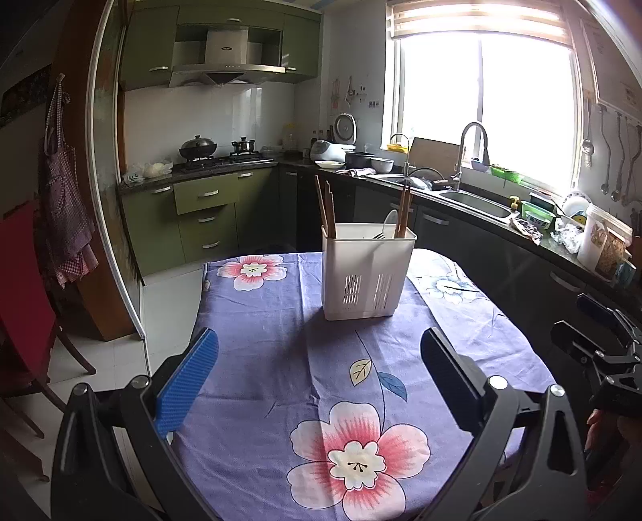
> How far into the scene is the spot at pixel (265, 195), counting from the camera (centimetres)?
194.2 cm
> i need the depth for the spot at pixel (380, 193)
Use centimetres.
116.7 cm
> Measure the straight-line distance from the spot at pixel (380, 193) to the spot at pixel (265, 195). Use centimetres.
109.4 cm
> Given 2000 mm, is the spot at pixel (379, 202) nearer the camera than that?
yep
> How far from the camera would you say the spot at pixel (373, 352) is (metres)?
0.361 m
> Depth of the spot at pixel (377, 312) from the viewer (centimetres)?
42.8 cm
